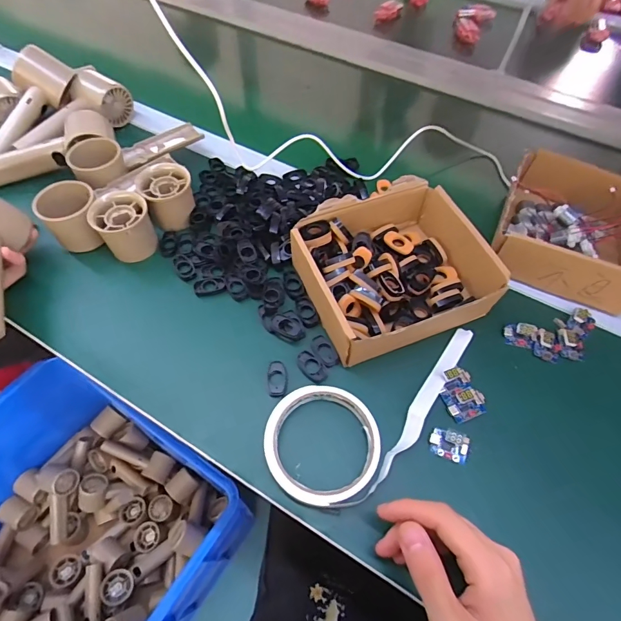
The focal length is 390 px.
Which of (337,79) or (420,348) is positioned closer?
(420,348)

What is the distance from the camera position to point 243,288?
1.340ft

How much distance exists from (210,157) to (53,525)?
0.805 m

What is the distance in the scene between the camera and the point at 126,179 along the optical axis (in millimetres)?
454

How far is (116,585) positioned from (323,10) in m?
1.183

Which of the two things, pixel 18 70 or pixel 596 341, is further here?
pixel 18 70

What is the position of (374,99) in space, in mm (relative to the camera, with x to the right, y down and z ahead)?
(202, -664, 1237)

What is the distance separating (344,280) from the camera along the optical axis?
0.390m

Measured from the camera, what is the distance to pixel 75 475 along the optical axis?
0.810 meters

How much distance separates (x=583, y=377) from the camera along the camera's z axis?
14.22 inches

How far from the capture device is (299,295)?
40.4 cm

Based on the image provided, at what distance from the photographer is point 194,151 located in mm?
514

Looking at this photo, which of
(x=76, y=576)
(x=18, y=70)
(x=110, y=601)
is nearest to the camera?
(x=18, y=70)

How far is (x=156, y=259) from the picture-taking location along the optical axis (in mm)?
430

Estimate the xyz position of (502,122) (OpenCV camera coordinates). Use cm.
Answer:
(50.2, -49.2, 102.6)

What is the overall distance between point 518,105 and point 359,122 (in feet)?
1.598

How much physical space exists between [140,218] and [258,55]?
1078 millimetres

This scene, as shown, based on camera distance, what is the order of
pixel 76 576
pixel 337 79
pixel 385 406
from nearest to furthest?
pixel 385 406
pixel 76 576
pixel 337 79

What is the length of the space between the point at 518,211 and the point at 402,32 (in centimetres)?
81.5

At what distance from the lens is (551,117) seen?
921 millimetres

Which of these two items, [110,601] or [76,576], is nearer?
[110,601]

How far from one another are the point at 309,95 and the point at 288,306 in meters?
1.140

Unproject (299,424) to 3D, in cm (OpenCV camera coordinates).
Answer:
(-1.0, 9.9, 34.1)
